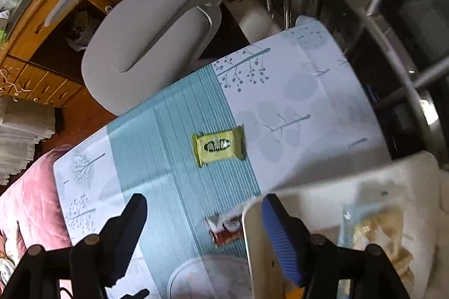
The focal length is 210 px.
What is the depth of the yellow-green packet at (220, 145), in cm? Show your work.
Real size ≈ 7.4 cm
Endpoints: (193, 151), (243, 142)
Apparent size = sqrt((243 - 193)^2 + (151 - 142)^2) = 51 px
Depth = focal length * real size / apparent size = 210 * 7.4 / 51 = 30.5 cm
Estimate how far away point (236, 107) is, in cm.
30.8
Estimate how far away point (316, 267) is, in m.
0.06
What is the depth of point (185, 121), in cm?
33.3
